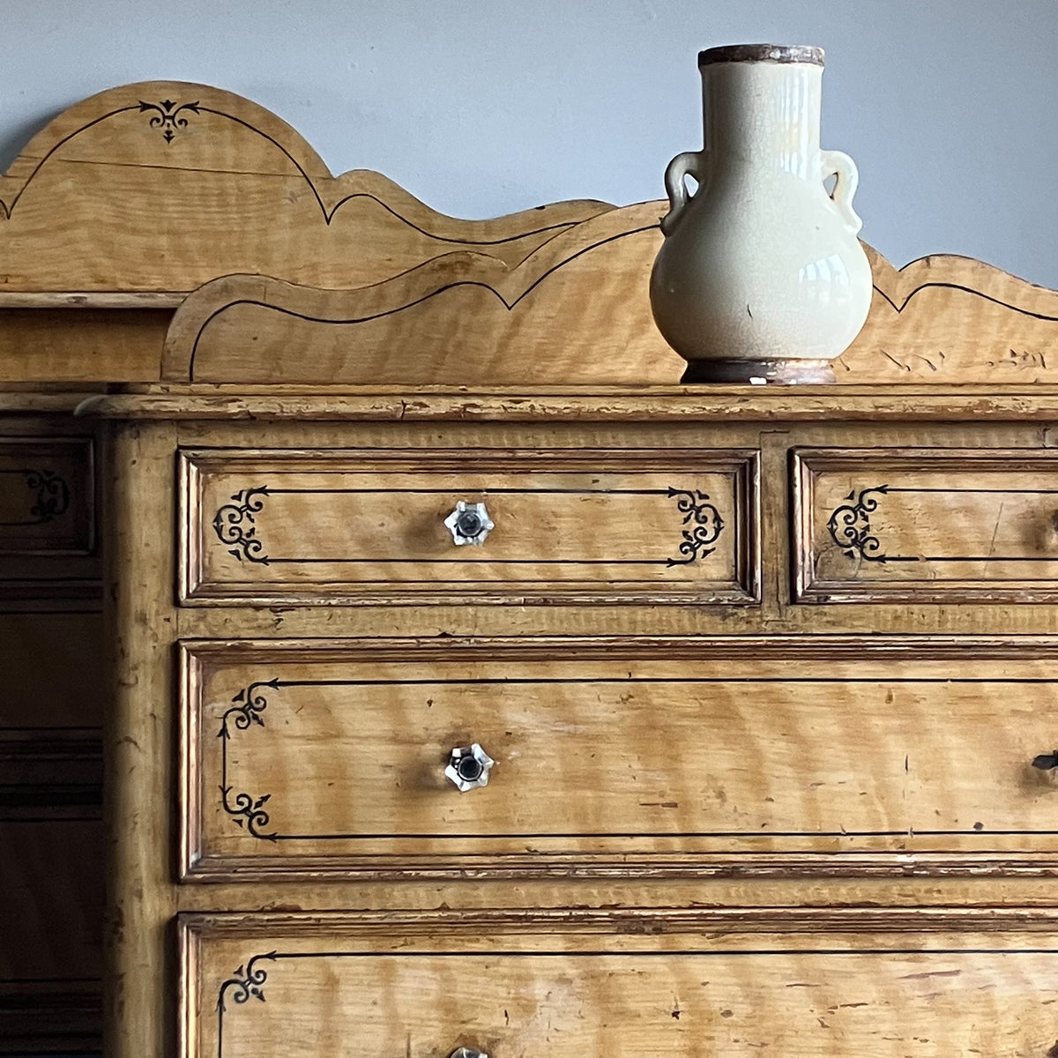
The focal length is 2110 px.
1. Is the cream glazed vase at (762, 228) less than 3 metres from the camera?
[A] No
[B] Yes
[B] Yes
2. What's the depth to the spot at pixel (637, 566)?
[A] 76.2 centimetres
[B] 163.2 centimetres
[B] 163.2 centimetres
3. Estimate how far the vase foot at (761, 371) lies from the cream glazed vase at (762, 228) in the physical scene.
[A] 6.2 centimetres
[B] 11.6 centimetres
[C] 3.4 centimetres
[B] 11.6 centimetres
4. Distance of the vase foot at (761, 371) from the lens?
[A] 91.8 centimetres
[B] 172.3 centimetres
[B] 172.3 centimetres
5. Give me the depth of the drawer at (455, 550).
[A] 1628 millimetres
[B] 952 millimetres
[A] 1628 millimetres
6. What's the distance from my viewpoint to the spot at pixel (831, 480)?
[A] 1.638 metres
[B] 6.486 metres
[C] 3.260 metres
[A] 1.638 metres
